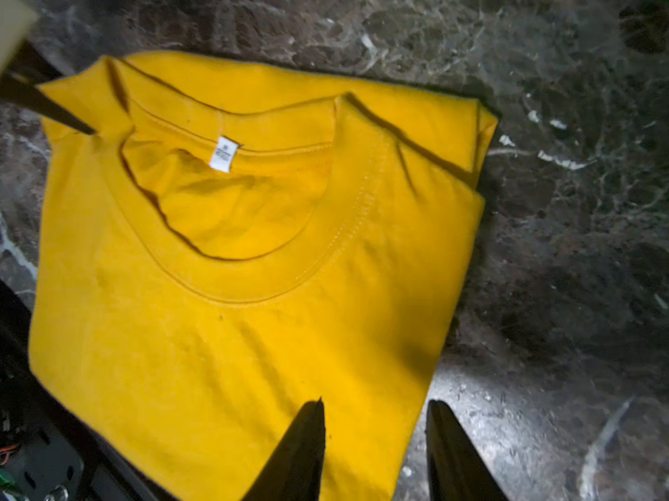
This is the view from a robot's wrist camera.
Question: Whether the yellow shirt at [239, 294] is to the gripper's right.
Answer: No.

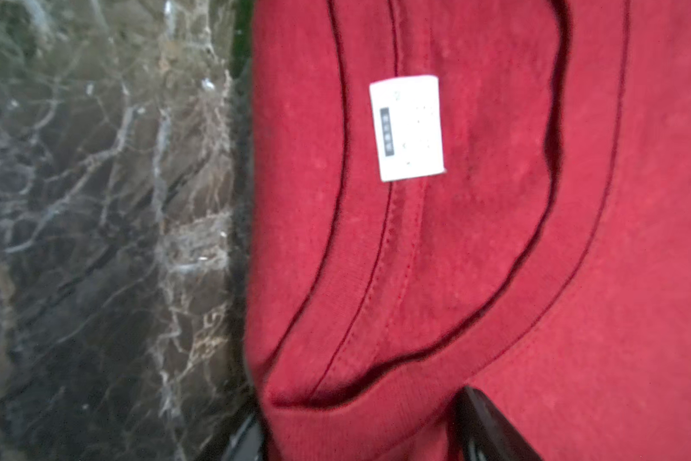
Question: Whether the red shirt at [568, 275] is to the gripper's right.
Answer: Yes.

